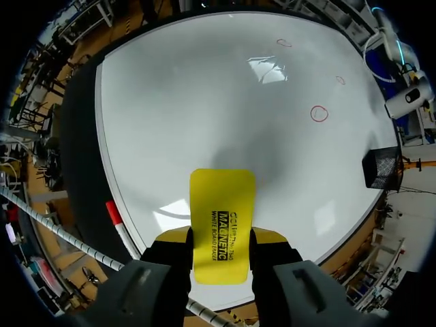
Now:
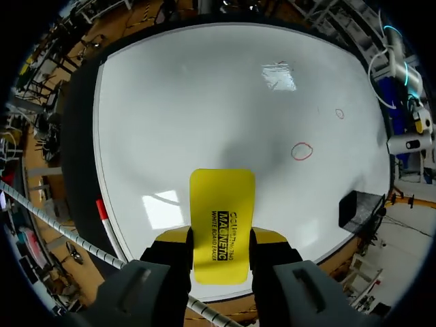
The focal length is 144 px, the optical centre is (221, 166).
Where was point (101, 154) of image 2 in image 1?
[107, 147]
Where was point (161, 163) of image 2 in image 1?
[183, 140]
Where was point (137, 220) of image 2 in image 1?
[159, 215]
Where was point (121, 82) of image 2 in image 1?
[124, 73]
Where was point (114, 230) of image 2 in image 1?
[131, 235]
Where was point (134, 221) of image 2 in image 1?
[155, 217]
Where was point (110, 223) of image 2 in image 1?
[125, 227]
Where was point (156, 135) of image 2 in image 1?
[172, 112]
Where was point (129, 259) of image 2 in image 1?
hidden
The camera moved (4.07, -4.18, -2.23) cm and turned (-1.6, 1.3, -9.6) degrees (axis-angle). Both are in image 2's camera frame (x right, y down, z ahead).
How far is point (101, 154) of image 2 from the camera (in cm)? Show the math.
Match in image 1: (107, 147)
Lens distortion: too large to triangulate
Depth ≈ 18.7 cm
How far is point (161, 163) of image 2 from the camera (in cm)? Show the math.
Match in image 1: (183, 140)
Lens distortion: small
Corrected for the turn = (183, 140) rotated by (1.6, -1.3, 9.6) degrees = (185, 129)
Shift in y = 129 − 163 = -34 px
Pixels from centre = 129 − 166 = -37 px
Depth = (focal length × move down − pixels from centre × move ahead) / shift = (144 × (-4.18) − (-37) × (-2.23)) / (-34) = (-601.92 − 82.51) / (-34) = -684.43 / (-34) = 20.1 cm
